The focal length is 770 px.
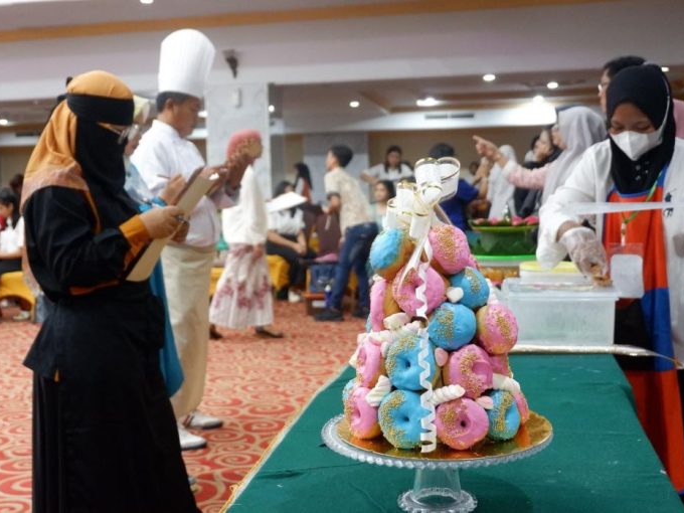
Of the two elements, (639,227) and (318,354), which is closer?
(639,227)

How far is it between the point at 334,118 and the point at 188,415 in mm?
11220

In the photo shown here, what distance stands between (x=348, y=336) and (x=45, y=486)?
12.8ft

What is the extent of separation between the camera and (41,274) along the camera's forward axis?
1.68 meters

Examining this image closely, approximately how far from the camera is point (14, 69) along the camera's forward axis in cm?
777

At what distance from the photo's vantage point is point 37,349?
1702mm

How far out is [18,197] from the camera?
24.4ft

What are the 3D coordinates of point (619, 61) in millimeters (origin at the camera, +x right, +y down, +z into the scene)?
(926, -650, 2570)

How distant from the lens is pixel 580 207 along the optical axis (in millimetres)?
1606

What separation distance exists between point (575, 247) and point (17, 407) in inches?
119

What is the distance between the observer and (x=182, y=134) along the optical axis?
2.93 m

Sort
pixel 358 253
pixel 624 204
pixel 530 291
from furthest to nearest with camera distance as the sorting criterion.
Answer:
pixel 358 253 > pixel 530 291 > pixel 624 204

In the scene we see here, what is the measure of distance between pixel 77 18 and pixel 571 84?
6.86 metres

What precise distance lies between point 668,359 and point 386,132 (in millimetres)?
13995

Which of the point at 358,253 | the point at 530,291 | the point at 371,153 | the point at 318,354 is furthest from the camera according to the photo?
the point at 371,153

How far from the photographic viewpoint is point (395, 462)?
847 mm

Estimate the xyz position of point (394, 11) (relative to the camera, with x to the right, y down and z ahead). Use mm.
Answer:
(476, -2207, 6936)

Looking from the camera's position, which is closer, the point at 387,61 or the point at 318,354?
the point at 318,354

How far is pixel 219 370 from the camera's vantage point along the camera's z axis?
4467 millimetres

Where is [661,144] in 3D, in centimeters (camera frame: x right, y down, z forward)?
(73, -26, 175)

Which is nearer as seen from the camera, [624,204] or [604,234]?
[624,204]

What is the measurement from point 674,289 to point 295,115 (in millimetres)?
12271

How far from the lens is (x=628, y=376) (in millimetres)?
1747
